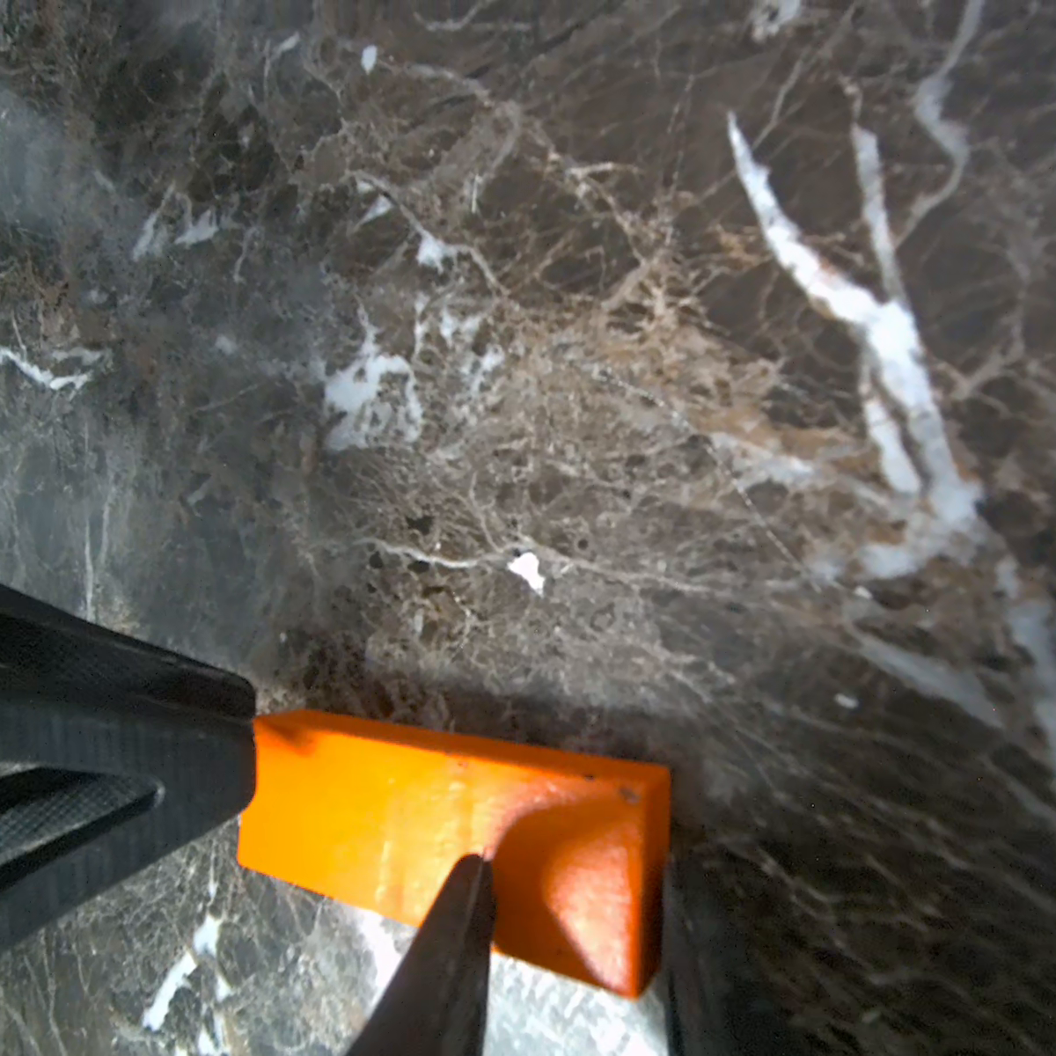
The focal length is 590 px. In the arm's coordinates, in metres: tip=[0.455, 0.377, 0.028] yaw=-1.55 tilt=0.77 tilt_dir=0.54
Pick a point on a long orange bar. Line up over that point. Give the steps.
Long orange bar: pixel (378, 801)
Going straight down, the gripper lands at: (571, 880)
Offset right in the image ~ -0.038 m
Offset up in the image ~ 0.009 m
Image right, in the arm's axes = (cos(yaw), sin(yaw)) = (cos(-1.55), sin(-1.55)) = (0.021, -1.000)
Image up, in the arm's axes = (-sin(yaw), cos(yaw)) = (1.000, 0.021)
Move = offset right * image right + offset up * image up = -0.038 * (0.021, -1.000) + 0.009 * (1.000, 0.021) = (0.008, 0.038) m
New position = tip + move = (0.455, 0.377) + (0.008, 0.038) = (0.463, 0.415) m
Length of the move = sqrt(0.008**2 + 0.038**2) = 0.039 m
Already lined up (within 0.02 m)? 0.039 >= 0.02, so no
